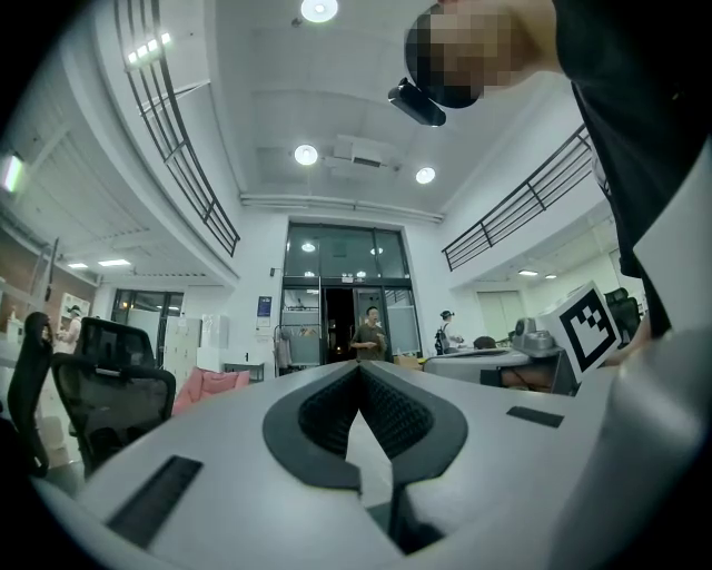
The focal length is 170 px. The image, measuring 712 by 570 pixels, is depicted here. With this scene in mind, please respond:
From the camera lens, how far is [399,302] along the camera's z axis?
181.73 inches

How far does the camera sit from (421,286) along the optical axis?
4538 mm

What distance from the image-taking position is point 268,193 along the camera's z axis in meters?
4.308

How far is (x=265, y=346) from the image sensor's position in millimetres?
3150

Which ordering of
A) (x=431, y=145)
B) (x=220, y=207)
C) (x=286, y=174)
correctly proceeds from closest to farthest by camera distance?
(x=220, y=207) → (x=431, y=145) → (x=286, y=174)

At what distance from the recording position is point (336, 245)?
4777 millimetres

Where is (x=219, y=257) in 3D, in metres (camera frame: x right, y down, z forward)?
(-2.498, -0.428, 2.592)

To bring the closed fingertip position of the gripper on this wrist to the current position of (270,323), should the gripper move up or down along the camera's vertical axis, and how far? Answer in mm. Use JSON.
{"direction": "down", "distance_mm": 871}

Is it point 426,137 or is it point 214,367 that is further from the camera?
point 426,137

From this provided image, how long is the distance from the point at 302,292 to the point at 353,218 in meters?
2.579

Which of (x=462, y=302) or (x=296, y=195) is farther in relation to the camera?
(x=462, y=302)

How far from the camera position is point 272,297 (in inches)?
139.19

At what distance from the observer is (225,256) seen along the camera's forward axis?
9.040 feet

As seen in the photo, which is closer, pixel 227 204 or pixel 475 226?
pixel 227 204

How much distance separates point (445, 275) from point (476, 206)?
7.373 ft

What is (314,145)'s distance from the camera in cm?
360.3

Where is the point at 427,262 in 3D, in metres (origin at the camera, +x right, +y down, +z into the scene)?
(2.244, -0.576, 4.898)

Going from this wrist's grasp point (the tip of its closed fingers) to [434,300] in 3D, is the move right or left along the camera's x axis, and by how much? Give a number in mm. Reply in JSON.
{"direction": "right", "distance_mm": 2260}

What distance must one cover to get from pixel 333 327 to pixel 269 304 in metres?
1.567

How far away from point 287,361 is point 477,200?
621.9 cm

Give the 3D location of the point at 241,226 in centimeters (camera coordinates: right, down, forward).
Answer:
(-305.2, -147.0, 391.6)

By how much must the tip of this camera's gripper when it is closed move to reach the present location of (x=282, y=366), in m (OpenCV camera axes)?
(-1.484, 1.694, 2.911)

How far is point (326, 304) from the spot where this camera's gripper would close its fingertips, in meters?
4.025

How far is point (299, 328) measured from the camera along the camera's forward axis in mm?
3588

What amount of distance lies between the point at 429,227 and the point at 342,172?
11.457ft

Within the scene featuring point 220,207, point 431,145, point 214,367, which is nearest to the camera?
point 214,367

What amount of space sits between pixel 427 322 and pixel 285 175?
585.3 cm
